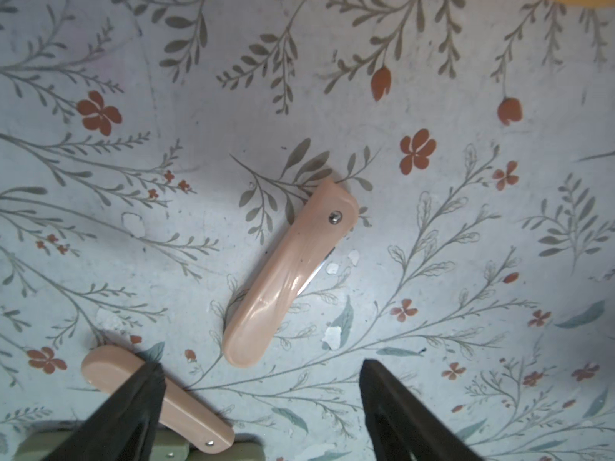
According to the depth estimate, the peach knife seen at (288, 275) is 120 millimetres from the camera.
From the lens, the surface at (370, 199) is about 121 millimetres away.
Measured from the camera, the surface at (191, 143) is 97 millimetres away.
